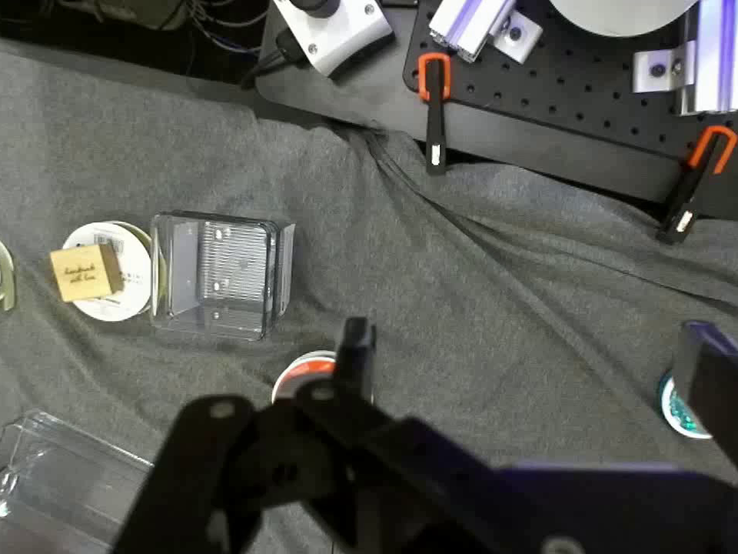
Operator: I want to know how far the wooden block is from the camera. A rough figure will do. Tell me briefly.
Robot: Depth: 54 cm.
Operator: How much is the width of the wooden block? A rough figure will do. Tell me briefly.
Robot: Somewhere near 6 cm.
